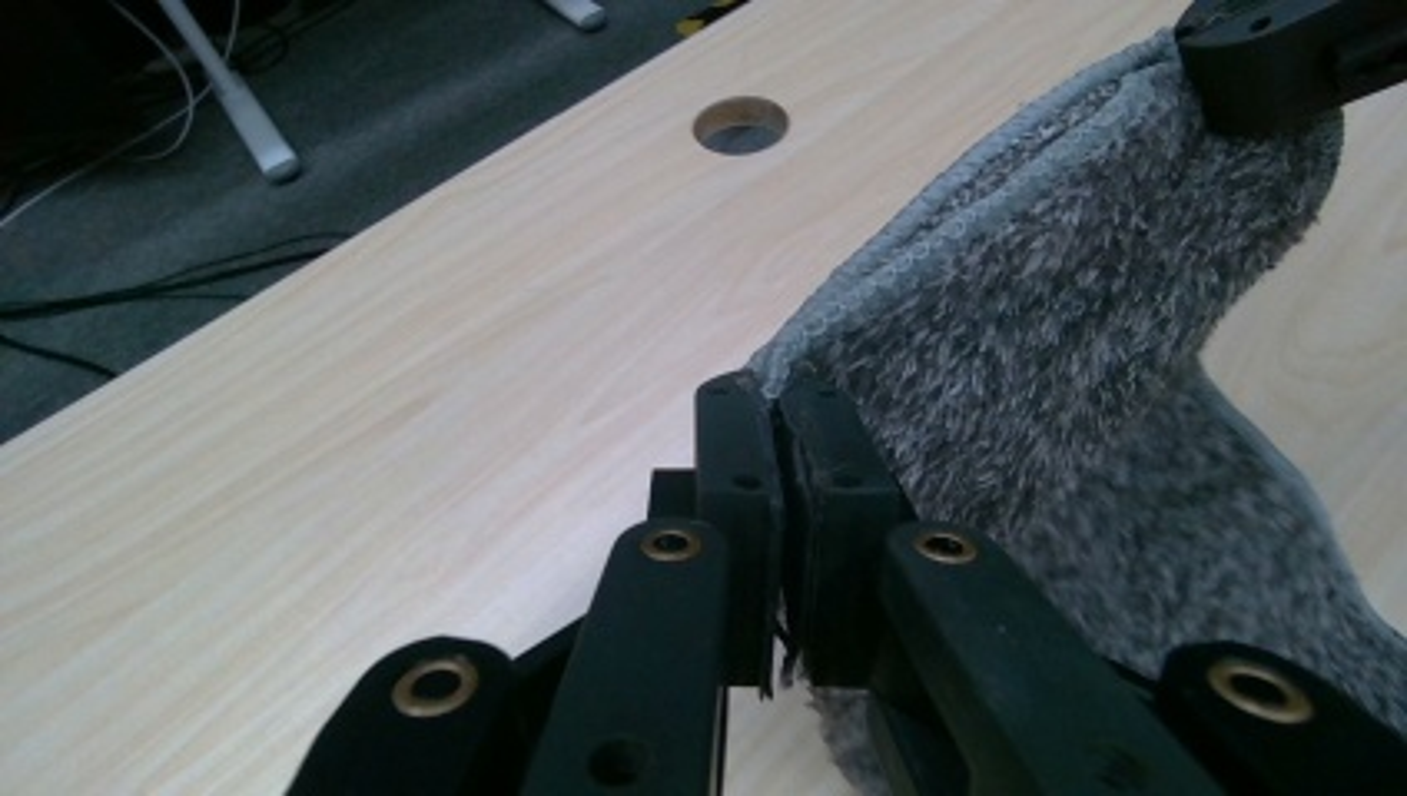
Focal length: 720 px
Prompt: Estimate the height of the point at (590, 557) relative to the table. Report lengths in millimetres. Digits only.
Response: 0

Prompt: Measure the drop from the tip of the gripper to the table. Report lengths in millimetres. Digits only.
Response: 129

